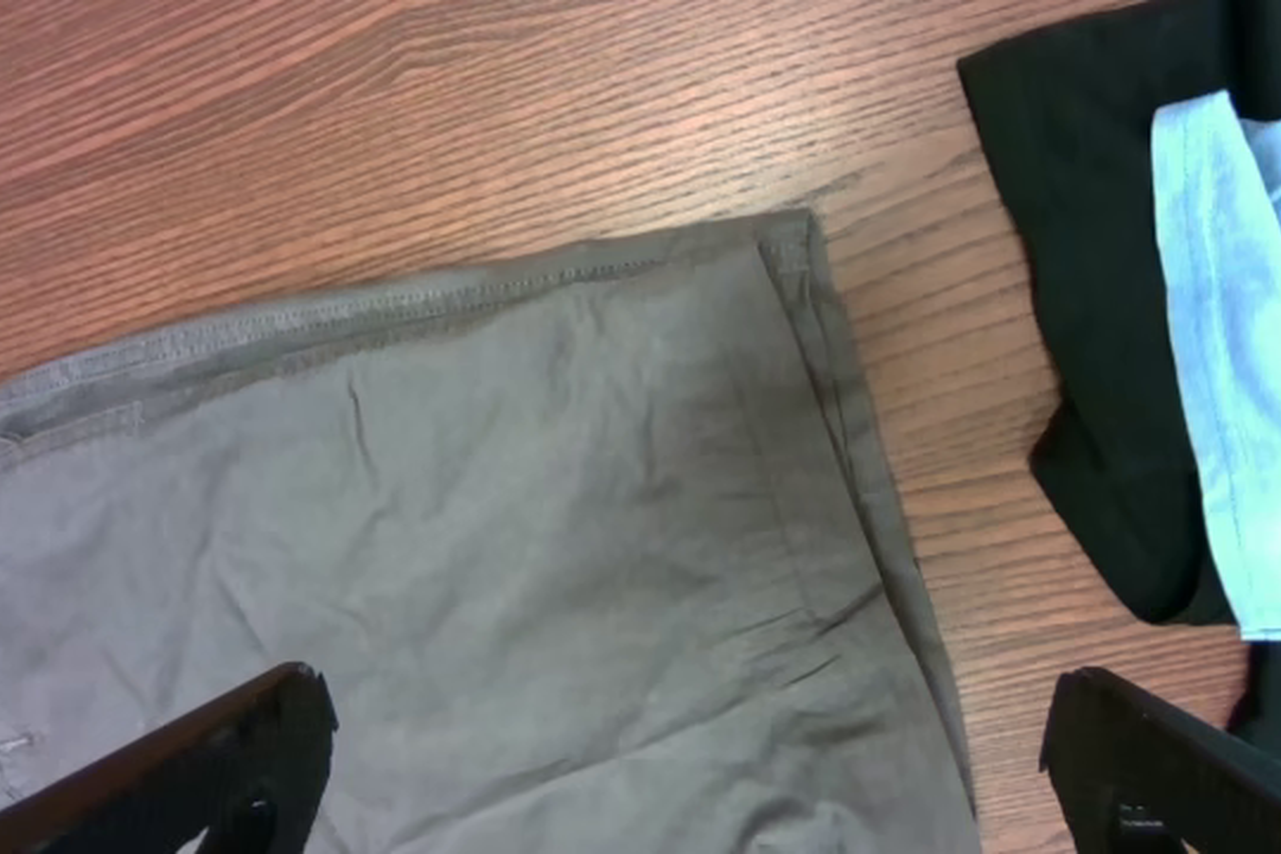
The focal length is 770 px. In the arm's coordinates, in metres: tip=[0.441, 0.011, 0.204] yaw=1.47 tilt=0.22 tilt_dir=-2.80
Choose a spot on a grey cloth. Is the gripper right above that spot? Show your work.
Grey cloth: pixel (496, 485)
Where the gripper would land: (743, 389)
Offset right in the image ≈ -0.101 m
Offset up in the image ≈ -0.043 m
Image right, in the arm's axes = (cos(yaw), sin(yaw)) = (cos(1.47), sin(1.47)) = (0.101, 0.995)
Image up, in the arm's axes = (-sin(yaw), cos(yaw)) = (-0.995, 0.101)
Move = offset right × image right + offset up × image up = -0.101 × (0.101, 0.995) + (-0.043) × (-0.995, 0.101) = (0.033, -0.105) m
Goal = tip + move = (0.441, 0.011) + (0.033, -0.105) = (0.474, -0.094) m
Distance to move = √(0.033² + (-0.105)²) = 0.110 m
Lined up (within 0.02 m)? 0.110 ≥ 0.02, so no
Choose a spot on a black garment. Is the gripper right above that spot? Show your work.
Black garment: pixel (1071, 84)
Where the gripper would land: (743, 389)
Offset right in the image ≈ 0.109 m
Offset up in the image ≈ 0.107 m
Image right, in the arm's axes = (cos(yaw), sin(yaw)) = (cos(1.47), sin(1.47)) = (0.101, 0.995)
Image up, in the arm's axes = (-sin(yaw), cos(yaw)) = (-0.995, 0.101)
Move = offset right × image right + offset up × image up = 0.109 × (0.101, 0.995) + 0.107 × (-0.995, 0.101) = (-0.095, 0.119) m
Goal = tip + move = (0.441, 0.011) + (-0.095, 0.119) = (0.346, 0.130) m
Distance to move = √((-0.095)² + 0.119²) = 0.152 m
Lined up (within 0.02 m)? 0.152 ≥ 0.02, so no
